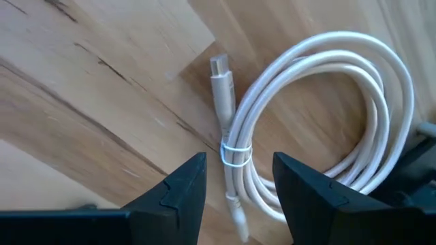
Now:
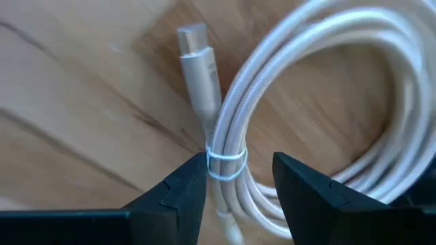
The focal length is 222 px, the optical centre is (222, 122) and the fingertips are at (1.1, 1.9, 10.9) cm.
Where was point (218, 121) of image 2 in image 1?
[233, 123]
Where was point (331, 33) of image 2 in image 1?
[316, 66]
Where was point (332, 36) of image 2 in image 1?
[317, 68]
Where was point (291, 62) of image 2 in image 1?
[288, 82]
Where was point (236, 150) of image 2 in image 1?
[245, 145]
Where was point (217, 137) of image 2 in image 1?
[232, 135]
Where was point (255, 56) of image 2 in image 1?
[262, 76]
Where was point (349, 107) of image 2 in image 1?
[335, 119]
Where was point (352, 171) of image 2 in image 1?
[339, 169]
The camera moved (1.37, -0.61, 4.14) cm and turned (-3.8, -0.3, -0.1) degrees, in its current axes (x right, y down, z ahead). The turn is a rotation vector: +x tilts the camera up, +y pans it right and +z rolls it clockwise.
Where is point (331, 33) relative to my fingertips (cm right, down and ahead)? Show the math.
Match in image 1: (316, 66)
Lens distortion: small
Without the rotation = (316, 66) rotated by (3.8, 0.3, 0.1) degrees = (319, 50)
Parallax in y = 50 - 33 = 17 px
Pixels from centre = 50 - 122 = -72 px
Depth = (focal length · move down - pixels from centre · move ahead) / parallax = (222 · (-0.61) - (-72) · 4.14) / 17 = (-135.42 - (-298.08)) / 17 = 162.66 / 17 = 9.6 cm
Right of the camera = (x - centre x) · depth / focal length = (331 - 222) · 9.6 / 222 = 4.7 cm
Down from the camera = (y - centre y) · depth / focal length = (33 - 122) · 9.6 / 222 = -3.8 cm
Offset = (right, down, depth) - fingertips = (4.7, -3.8, 9.6) - (1.1, 1.9, 10.9) = (3.6, -5.7, -1.3) cm
Would the fingertips close on that exact spot? no
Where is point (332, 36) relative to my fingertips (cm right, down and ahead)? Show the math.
Match in image 1: (317, 68)
Lens distortion: small
Without the rotation = (317, 68) rotated by (3.8, 0.3, 0.1) degrees = (320, 52)
Parallax in y = 52 - 36 = 16 px
Pixels from centre = 52 - 122 = -70 px
Depth = (focal length · move down - pixels from centre · move ahead) / parallax = (222 · (-0.61) - (-70) · 4.14) / 16 = (-135.42 - (-289.8)) / 16 = 154.38 / 16 = 9.6 cm
Right of the camera = (x - centre x) · depth / focal length = (332 - 222) · 9.6 / 222 = 4.8 cm
Down from the camera = (y - centre y) · depth / focal length = (36 - 122) · 9.6 / 222 = -3.7 cm
Offset = (right, down, depth) - fingertips = (4.8, -3.7, 9.6) - (1.1, 1.9, 10.9) = (3.7, -5.6, -1.3) cm
Would the fingertips close on that exact spot? no
